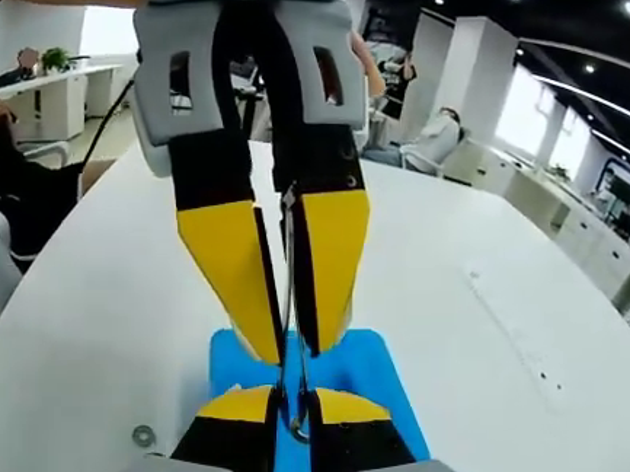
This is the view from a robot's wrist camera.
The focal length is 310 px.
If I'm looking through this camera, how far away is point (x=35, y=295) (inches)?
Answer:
Point (x=35, y=295) sits about 7.9 in away.
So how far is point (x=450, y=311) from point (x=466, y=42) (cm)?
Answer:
The distance is about 450.1 cm.
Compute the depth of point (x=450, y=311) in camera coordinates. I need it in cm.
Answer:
Its depth is about 35.1 cm.
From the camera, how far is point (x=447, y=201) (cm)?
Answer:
Its depth is about 71.9 cm.
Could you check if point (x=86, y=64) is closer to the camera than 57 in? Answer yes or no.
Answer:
No.
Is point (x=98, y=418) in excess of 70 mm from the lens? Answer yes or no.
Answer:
Yes.
